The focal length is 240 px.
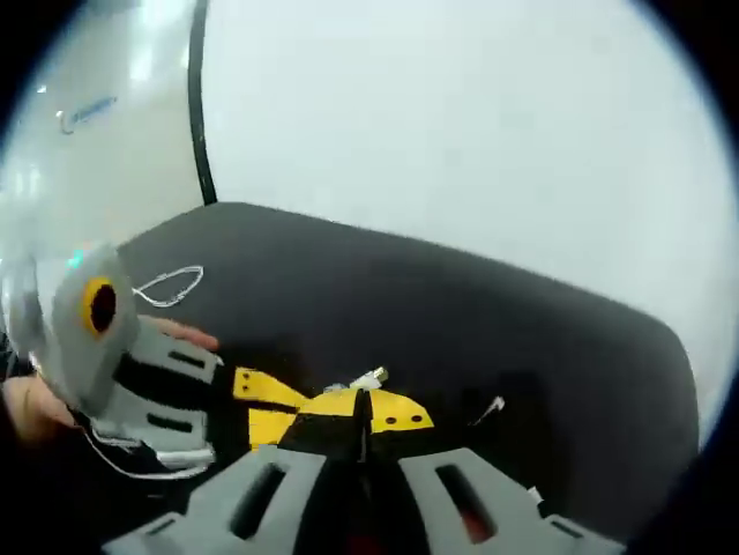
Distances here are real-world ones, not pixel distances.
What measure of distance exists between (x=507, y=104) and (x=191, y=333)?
355mm

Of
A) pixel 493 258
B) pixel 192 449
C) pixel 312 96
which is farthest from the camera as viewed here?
pixel 312 96

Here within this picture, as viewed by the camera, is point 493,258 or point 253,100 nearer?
point 493,258

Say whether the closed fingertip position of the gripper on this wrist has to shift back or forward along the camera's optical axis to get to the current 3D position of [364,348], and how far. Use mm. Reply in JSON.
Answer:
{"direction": "forward", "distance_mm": 45}

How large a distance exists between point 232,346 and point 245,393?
7.9 centimetres

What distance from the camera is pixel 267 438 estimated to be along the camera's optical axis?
3.62 inches

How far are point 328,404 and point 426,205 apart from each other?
276mm

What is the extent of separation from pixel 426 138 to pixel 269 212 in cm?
37.8

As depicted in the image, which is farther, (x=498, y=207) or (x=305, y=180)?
(x=305, y=180)

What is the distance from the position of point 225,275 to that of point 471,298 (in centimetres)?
28.3

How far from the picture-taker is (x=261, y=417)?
0.332ft

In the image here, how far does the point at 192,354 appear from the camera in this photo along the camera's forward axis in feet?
0.379

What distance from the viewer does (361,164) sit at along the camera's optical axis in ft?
1.091

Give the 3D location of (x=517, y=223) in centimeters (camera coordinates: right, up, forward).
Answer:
(17.5, 6.2, 23.8)

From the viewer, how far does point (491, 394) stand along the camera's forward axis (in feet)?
0.421

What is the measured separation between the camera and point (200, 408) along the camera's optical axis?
9.2cm

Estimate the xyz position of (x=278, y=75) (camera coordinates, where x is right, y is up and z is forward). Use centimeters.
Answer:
(-16.8, 38.8, 32.8)

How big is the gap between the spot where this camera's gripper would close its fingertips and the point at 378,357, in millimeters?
37

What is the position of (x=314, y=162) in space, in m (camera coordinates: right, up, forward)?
(-0.089, 0.199, 0.385)

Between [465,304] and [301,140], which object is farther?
[301,140]

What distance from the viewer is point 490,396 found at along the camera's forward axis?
128mm

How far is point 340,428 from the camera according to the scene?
71mm

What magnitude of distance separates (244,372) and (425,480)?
0.117 m

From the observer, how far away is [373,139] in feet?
0.982

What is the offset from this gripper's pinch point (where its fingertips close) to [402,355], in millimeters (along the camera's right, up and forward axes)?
(14, 0, 37)

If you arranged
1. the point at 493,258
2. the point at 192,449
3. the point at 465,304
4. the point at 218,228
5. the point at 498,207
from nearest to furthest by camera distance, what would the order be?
the point at 192,449
the point at 465,304
the point at 498,207
the point at 493,258
the point at 218,228

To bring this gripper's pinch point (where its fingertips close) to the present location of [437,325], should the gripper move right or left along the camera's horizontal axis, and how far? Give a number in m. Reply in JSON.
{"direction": "right", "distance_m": 0.045}
